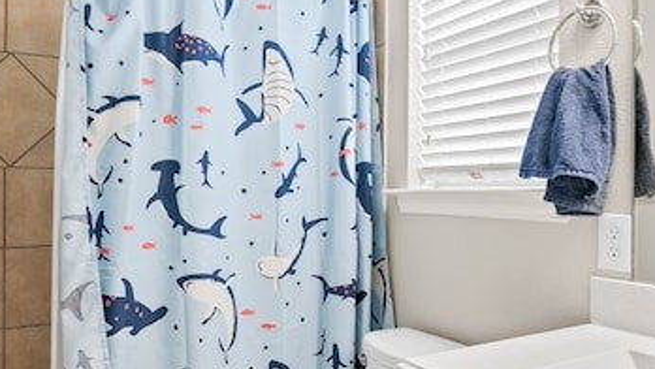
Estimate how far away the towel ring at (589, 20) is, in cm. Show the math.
Edge pixels: (604, 3), (553, 72)
Actual size ≈ 19.8 cm
Apparent size = √((604 - 553)² + (72 - 3)²) = 86 px
Focal length ≈ 560 px
Distance from the camera = focal length · actual size / apparent size = 560 · 19.8 / 86 = 128.9 cm
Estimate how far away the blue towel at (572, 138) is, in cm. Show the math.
Edge pixels: (597, 61), (566, 215)
Actual size ≈ 33.9 cm
Apparent size = √((597 - 566)² + (215 - 61)²) = 157 px
Distance from the camera = focal length · actual size / apparent size = 560 · 33.9 / 157 = 120.9 cm
